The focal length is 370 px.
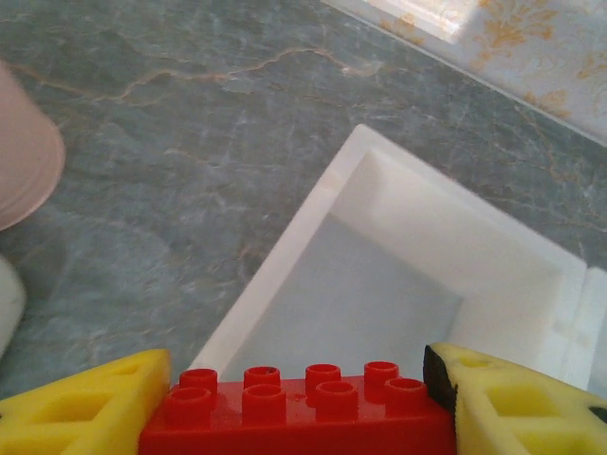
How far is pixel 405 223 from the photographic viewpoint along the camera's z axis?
0.196 meters

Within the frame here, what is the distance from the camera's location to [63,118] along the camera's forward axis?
0.753ft

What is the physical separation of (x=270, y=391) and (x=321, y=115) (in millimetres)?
220

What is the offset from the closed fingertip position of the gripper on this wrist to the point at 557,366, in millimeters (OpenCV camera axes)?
(100, 19, 51)

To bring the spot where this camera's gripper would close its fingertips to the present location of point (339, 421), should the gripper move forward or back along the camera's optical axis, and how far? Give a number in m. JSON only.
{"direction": "back", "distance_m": 0.026}

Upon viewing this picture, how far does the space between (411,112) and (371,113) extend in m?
0.032

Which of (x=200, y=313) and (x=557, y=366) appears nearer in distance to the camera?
(x=557, y=366)

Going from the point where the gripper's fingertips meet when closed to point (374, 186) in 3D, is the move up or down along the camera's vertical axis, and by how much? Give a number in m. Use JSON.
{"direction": "up", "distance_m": 0.056}

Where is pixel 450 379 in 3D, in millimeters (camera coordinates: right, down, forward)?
(29, 28, 69)

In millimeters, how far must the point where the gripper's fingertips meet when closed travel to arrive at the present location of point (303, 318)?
117

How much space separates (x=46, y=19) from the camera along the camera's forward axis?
0.253m

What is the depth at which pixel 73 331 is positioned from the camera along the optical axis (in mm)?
191

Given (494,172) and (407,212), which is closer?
(407,212)

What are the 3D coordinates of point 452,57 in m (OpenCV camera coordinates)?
(0.131, -0.146, 0.315)

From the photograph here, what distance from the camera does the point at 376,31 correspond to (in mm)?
302

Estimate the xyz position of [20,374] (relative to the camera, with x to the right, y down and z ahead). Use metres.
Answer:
(-0.136, 0.071, 0.180)

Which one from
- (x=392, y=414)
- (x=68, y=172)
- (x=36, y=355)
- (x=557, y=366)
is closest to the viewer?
(x=392, y=414)

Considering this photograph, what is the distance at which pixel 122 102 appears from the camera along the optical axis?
24.0 centimetres

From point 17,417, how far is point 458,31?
0.359 m

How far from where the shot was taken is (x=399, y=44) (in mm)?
301

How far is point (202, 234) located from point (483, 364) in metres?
0.174

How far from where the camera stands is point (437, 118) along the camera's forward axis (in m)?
0.281

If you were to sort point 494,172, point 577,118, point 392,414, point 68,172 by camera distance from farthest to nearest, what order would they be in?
point 577,118 > point 494,172 > point 68,172 > point 392,414

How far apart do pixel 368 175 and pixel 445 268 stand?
3.05 inches

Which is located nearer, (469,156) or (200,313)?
(200,313)

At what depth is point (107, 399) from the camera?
0.067 m

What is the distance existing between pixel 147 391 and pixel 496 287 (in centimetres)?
18.5
